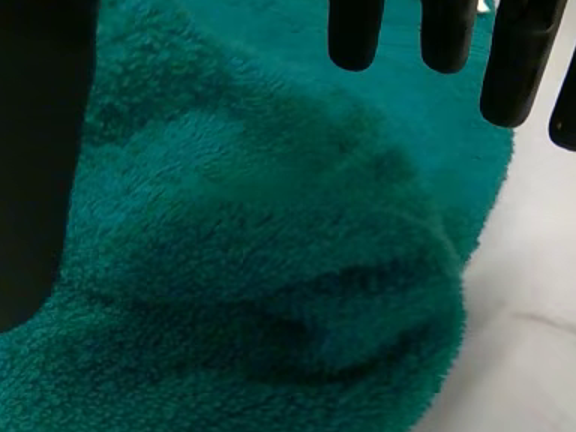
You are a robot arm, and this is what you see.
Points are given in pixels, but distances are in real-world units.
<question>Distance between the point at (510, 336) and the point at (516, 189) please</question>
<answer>9.8 cm</answer>
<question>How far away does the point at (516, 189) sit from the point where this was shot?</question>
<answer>27.9 cm</answer>
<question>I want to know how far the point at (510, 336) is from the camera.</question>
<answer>20.4 cm</answer>
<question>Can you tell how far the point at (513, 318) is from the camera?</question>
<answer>21.2 cm</answer>
